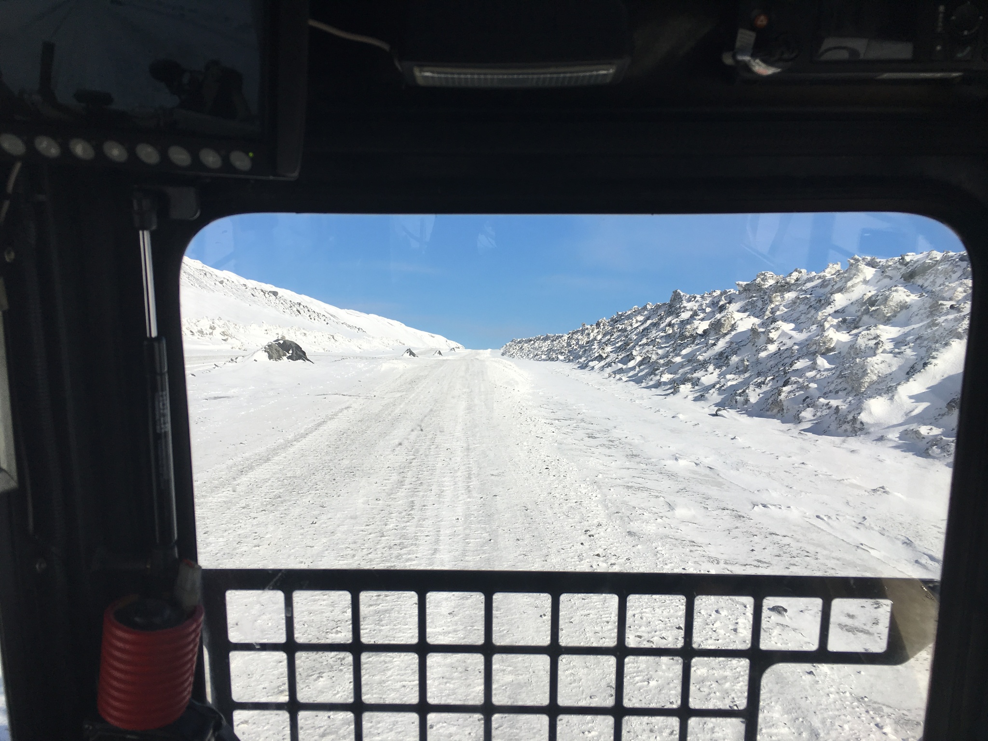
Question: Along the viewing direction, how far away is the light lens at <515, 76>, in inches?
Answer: 20.6

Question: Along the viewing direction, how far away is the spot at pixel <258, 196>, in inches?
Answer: 26.6

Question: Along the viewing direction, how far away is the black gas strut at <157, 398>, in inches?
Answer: 26.1

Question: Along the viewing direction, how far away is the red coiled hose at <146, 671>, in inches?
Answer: 23.3

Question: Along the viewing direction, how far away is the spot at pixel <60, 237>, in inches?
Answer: 25.2

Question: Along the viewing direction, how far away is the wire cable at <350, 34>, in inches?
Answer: 22.8

